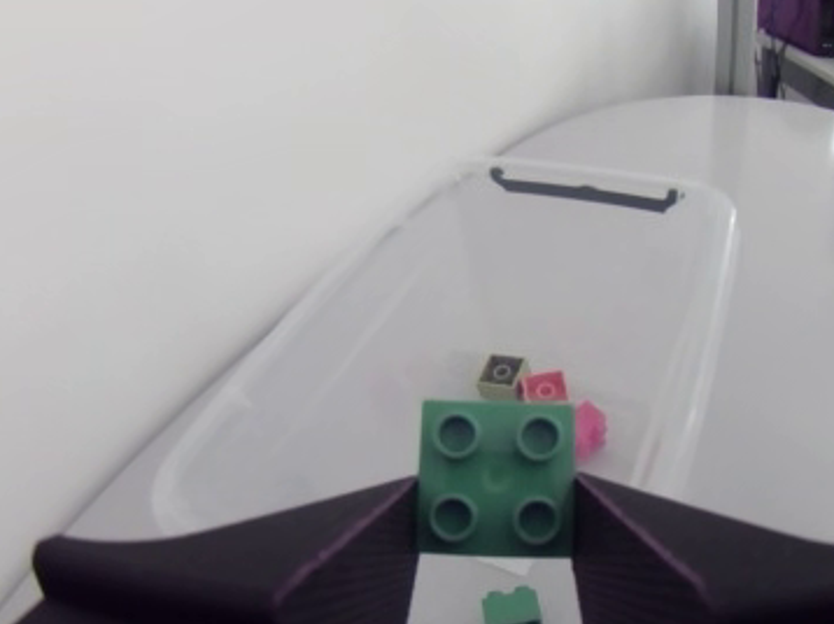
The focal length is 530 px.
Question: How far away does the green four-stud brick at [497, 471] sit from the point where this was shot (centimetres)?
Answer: approx. 9.8 cm

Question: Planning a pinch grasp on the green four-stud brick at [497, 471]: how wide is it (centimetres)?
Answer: approx. 2.9 cm

